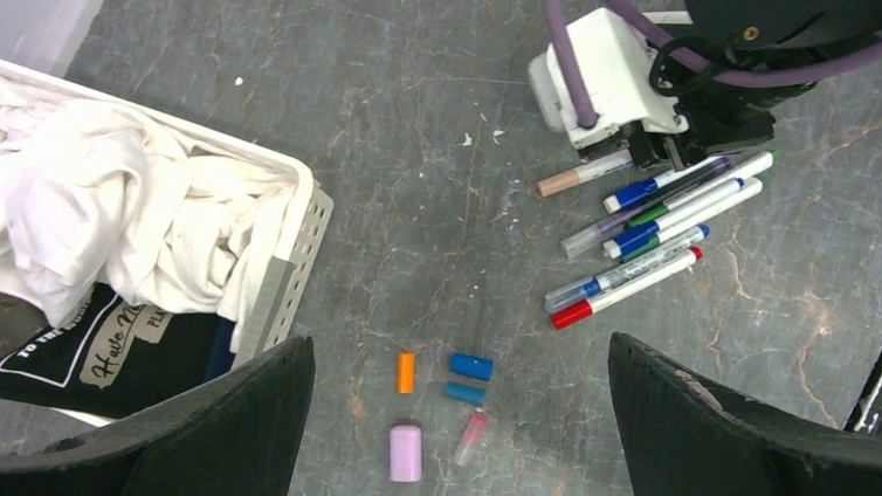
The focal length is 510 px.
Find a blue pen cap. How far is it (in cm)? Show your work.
Pixel: (469, 365)
Edge pixels: (450, 361), (491, 371)
Size in pixels = sqrt((491 - 450)**2 + (371 - 361)**2) = 42 px
Physical size ~ 3.2 cm
Distance = focal length * physical size / size in pixels = 510 * 3.2 / 42 = 38.9 cm
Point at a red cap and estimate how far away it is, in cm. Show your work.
Pixel: (576, 312)
Edge pixels: (553, 323), (588, 306)
Size in pixels = sqrt((588 - 553)**2 + (323 - 306)**2) = 39 px
Physical size ~ 2.9 cm
Distance = focal length * physical size / size in pixels = 510 * 2.9 / 39 = 37.9 cm
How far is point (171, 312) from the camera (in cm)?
34.3
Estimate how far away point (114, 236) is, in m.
0.299
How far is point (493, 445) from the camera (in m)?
0.388
